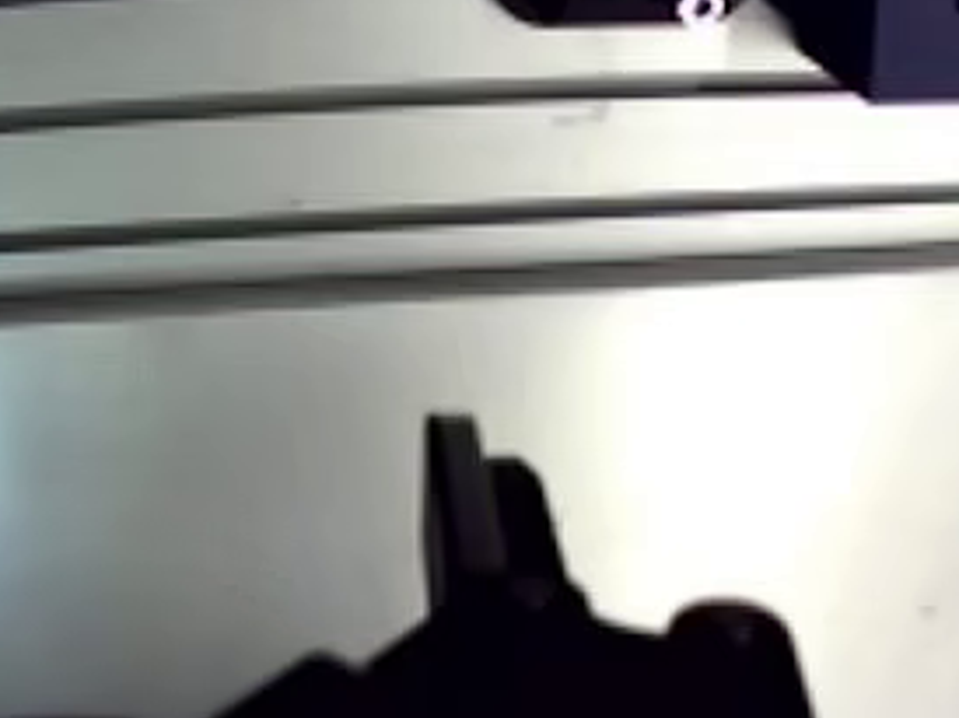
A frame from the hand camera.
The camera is 49 cm above the work surface.
